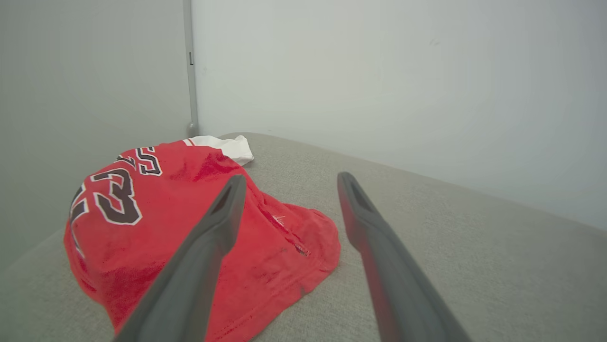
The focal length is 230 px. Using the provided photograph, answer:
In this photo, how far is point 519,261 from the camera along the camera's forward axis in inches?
11.08

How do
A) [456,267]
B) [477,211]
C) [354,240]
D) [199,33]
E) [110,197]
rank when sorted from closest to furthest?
[354,240], [110,197], [456,267], [477,211], [199,33]

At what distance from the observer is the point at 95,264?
0.159 meters

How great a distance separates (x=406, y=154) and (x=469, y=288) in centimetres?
44.8

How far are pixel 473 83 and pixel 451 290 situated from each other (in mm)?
500

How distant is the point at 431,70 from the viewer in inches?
21.46

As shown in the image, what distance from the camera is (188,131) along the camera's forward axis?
0.800 metres

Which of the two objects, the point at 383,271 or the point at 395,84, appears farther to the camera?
the point at 395,84

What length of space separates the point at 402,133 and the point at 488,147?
210mm

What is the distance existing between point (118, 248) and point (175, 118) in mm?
650

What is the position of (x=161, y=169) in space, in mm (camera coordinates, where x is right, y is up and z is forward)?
(-181, -7, 296)

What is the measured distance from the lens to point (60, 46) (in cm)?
41.5

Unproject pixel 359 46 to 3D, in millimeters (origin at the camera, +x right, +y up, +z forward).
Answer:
(142, 290, 572)

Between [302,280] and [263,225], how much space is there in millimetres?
67

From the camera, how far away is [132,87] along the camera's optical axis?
0.577 meters

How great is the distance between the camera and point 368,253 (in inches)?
2.80

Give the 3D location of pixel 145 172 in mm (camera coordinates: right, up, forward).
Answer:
(-193, -10, 283)

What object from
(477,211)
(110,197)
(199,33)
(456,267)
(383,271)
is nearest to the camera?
(383,271)

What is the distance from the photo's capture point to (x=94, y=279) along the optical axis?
0.157m

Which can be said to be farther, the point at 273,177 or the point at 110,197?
the point at 273,177

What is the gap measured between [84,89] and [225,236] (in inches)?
24.51

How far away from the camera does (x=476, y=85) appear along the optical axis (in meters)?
0.530

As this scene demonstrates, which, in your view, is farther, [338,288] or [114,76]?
[114,76]
